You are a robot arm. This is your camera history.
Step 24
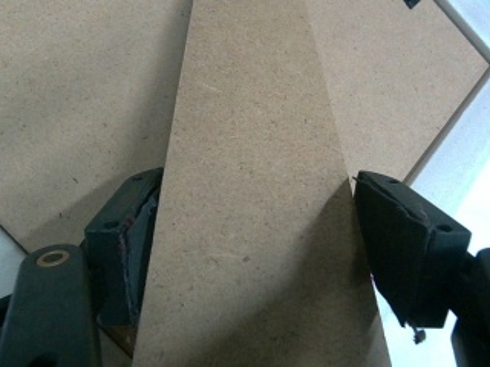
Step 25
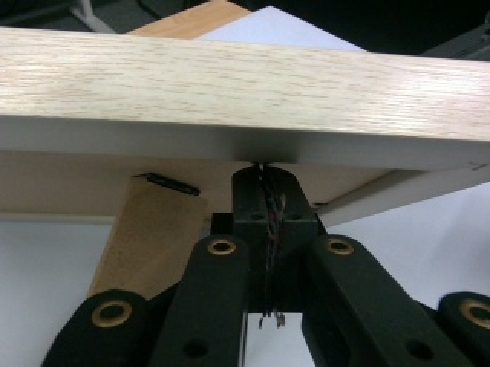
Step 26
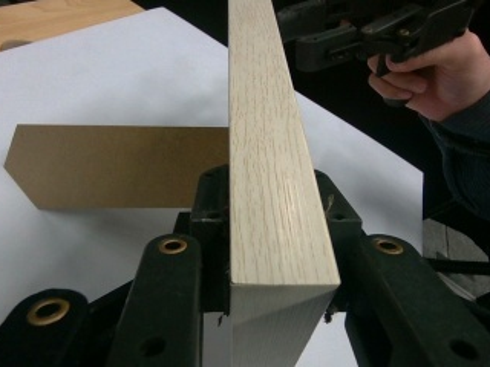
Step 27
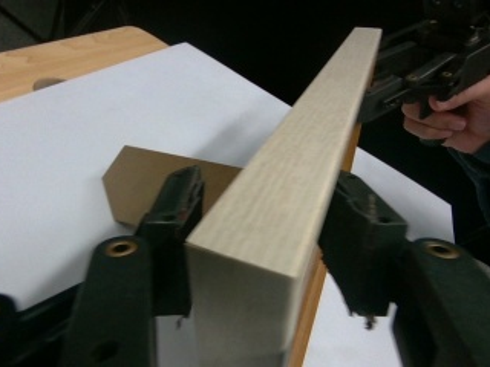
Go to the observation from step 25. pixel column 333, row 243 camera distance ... 0.074 m.
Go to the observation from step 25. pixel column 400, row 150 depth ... 0.101 m.
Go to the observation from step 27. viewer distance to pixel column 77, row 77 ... 0.408 m.
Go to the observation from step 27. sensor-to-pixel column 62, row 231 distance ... 0.240 m.
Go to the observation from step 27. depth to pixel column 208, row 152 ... 0.378 m.
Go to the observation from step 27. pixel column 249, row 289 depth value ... 0.059 m.
